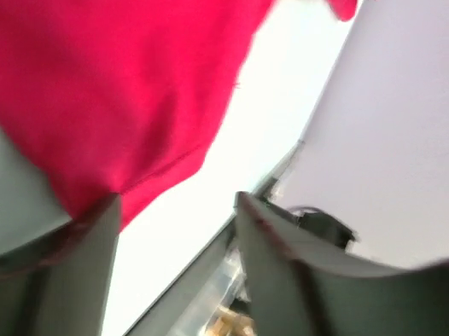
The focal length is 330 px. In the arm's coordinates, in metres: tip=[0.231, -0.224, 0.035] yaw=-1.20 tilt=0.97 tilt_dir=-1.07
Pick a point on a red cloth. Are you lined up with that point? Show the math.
Red cloth: pixel (102, 63)
Going straight down, the gripper lands at: (146, 183)
Offset right in the image ≈ -0.015 m
Offset up in the image ≈ 0.068 m
Image right, in the arm's axes = (cos(yaw), sin(yaw)) = (cos(-1.20), sin(-1.20)) = (0.362, -0.932)
Image up, in the arm's axes = (-sin(yaw), cos(yaw)) = (0.932, 0.362)
Move = offset right · image right + offset up · image up = -0.015 · (0.362, -0.932) + 0.068 · (0.932, 0.362) = (0.058, 0.039) m
Goal = tip + move = (0.231, -0.224) + (0.058, 0.039) = (0.289, -0.185) m
Length of the move = √(0.058² + 0.039²) = 0.070 m
Lined up (within 0.02 m)? 0.070 ≥ 0.02, so no
